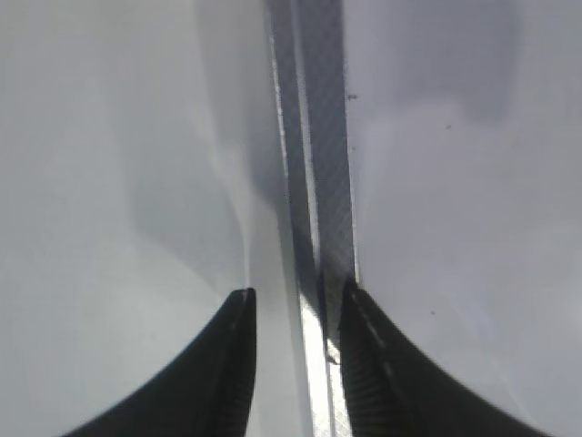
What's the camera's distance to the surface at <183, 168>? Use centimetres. 14cm
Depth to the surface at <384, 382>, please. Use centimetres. 8cm
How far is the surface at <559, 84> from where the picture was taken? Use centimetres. 13cm
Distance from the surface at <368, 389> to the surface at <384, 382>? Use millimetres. 11mm
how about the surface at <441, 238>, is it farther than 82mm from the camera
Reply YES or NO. YES
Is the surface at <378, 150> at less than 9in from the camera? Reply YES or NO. YES
